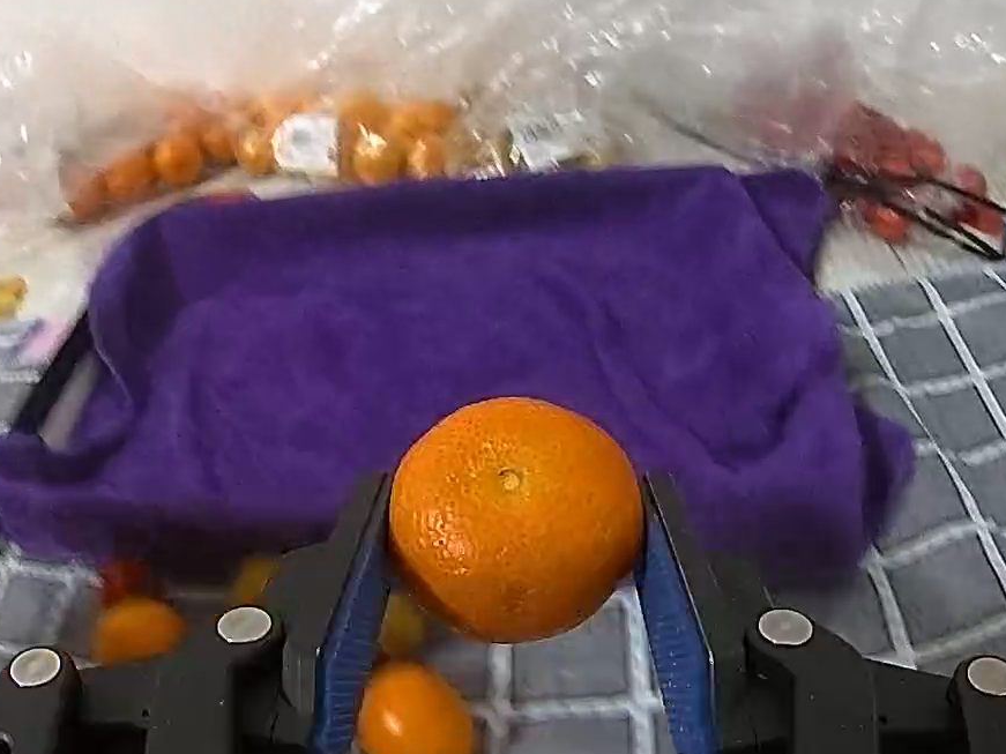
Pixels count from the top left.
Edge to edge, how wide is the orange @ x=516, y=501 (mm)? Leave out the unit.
39
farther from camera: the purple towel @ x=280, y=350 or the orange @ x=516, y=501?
purple towel
